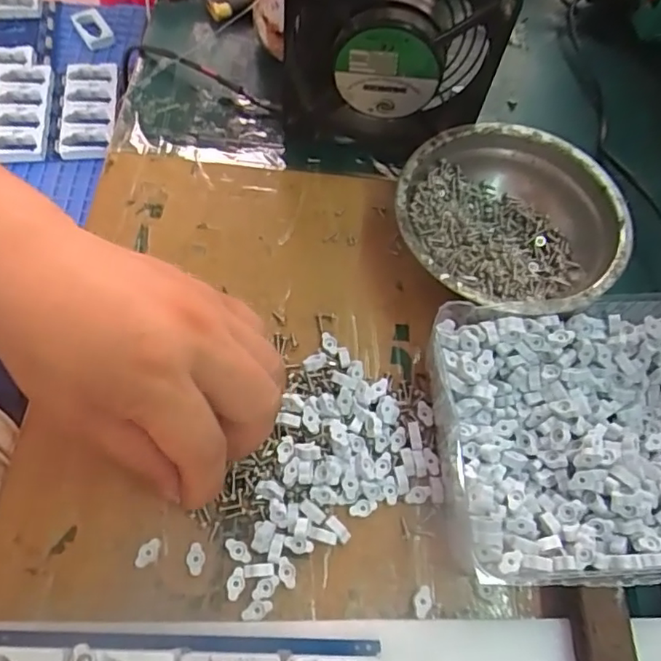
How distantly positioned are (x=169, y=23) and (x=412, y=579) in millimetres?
410

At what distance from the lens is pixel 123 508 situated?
10.45 inches

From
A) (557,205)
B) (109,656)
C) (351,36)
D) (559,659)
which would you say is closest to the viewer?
(109,656)

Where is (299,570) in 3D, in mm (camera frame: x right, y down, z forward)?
(-14, 110, 260)

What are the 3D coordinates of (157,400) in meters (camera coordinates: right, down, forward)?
(-0.064, 0.026, 0.208)

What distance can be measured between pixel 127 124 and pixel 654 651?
0.407m

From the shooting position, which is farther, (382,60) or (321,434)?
(382,60)

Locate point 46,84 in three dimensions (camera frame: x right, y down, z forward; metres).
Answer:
(-0.388, -0.335, 0.771)

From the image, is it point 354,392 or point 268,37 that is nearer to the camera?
point 354,392

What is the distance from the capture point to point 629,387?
0.288 metres

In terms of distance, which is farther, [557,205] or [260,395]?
[557,205]

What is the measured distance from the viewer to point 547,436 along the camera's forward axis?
0.270m

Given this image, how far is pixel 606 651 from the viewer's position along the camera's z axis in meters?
0.228

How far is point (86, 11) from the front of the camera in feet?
2.697

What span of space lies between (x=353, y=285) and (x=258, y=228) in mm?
68

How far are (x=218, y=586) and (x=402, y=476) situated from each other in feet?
0.325

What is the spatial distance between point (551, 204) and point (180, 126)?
24.4 cm

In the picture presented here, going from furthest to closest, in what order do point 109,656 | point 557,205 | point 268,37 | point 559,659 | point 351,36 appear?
1. point 268,37
2. point 557,205
3. point 351,36
4. point 559,659
5. point 109,656

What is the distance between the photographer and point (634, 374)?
29.0cm

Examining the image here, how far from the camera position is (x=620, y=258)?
11.77 inches

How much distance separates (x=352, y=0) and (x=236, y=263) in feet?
0.511

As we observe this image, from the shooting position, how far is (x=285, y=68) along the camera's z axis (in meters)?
0.375

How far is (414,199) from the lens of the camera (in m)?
0.319
